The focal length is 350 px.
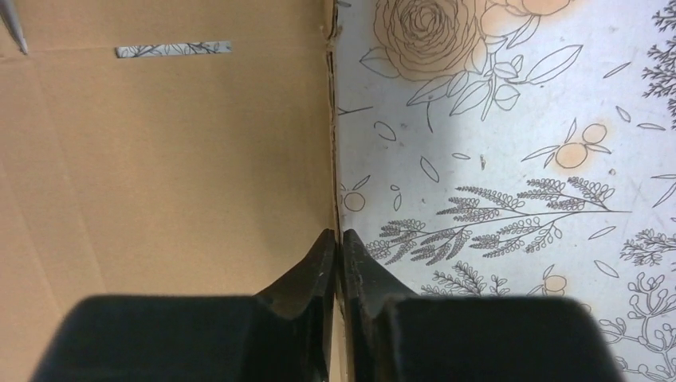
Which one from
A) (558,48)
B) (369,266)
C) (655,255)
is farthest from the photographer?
(655,255)

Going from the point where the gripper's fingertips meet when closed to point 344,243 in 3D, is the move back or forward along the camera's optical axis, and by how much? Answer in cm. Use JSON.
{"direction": "back", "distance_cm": 2.5}

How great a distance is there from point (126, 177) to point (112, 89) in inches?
1.54

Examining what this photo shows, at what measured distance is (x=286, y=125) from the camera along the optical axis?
0.14 metres

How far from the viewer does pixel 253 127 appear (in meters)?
0.14

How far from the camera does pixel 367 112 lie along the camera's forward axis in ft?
0.46

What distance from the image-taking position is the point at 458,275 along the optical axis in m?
0.16

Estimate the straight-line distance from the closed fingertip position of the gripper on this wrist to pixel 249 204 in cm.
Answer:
4.4

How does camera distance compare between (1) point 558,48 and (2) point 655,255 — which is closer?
(1) point 558,48

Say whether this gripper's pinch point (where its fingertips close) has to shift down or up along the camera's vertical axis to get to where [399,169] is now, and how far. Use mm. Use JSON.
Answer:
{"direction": "up", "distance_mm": 29}

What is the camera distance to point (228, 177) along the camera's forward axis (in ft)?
0.50

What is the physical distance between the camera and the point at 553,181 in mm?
140

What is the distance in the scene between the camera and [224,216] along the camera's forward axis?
160mm

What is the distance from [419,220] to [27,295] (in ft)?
0.71

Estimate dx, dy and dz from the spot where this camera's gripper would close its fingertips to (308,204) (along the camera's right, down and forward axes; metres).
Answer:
(-0.014, -0.014, 0.005)

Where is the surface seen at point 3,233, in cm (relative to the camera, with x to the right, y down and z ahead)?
(-17.2, 2.0, 17.4)

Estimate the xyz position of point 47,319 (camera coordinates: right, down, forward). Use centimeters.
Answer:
(-16.9, 7.2, 19.6)

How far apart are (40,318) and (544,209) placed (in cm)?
27.2

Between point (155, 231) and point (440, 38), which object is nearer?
point (440, 38)

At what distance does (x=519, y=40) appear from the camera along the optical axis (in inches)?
4.88

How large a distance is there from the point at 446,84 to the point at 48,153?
17.8 cm

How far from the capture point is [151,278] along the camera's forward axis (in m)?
0.18

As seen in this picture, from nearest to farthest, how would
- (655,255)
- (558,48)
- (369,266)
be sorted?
(369,266) < (558,48) < (655,255)

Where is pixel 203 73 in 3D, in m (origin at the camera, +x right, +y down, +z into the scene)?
(-0.056, -0.049, 0.138)

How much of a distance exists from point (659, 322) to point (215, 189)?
212mm

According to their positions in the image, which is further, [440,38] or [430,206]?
[430,206]

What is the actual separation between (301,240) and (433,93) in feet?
0.28
